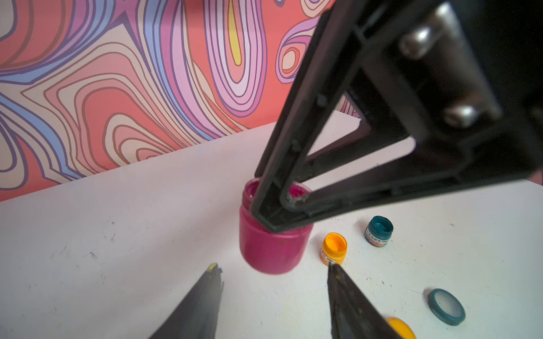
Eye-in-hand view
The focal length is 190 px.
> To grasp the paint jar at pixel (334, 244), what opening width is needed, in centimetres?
3.2
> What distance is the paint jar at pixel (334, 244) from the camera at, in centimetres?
26.9
